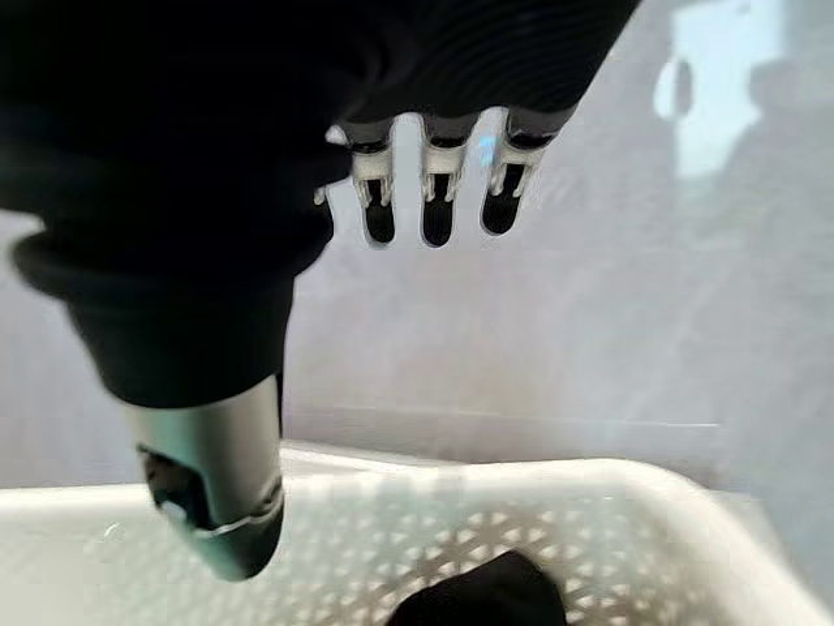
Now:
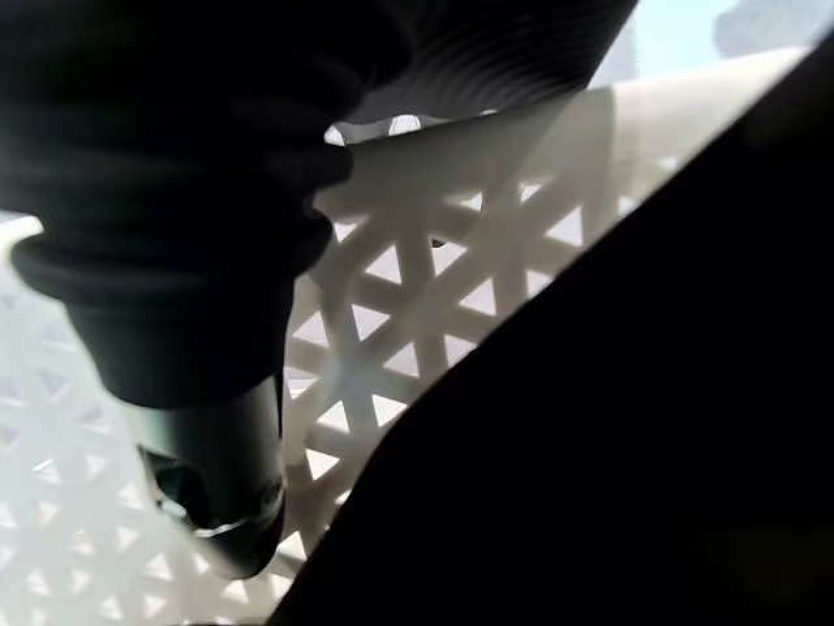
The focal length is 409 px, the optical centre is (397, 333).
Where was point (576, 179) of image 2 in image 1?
[491, 505]
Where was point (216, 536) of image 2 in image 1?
on the gripper
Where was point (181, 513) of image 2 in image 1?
on the gripper
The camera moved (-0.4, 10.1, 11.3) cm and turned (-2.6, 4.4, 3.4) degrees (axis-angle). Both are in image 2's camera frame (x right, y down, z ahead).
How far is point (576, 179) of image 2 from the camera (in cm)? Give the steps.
In image 1: (491, 505)
Lens distortion: small
With the camera's turn undone = (491, 505) rotated by (2.6, -4.4, -3.4) degrees = (466, 476)
Parallax in y = 476 - 179 = 297 px
Pixels from centre = 476 - 333 = 143 px
Depth = (focal length × move down - pixels from centre × move ahead) / parallax = (409 × 10.1 - 143 × 11.3) / 297 = (4130.9 - 1615.9) / 297 = 2515 / 297 = 8.5 cm
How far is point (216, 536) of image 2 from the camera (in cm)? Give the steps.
In image 1: it moves with the camera, so can't triangulate
Depth ≈ 7.8 cm
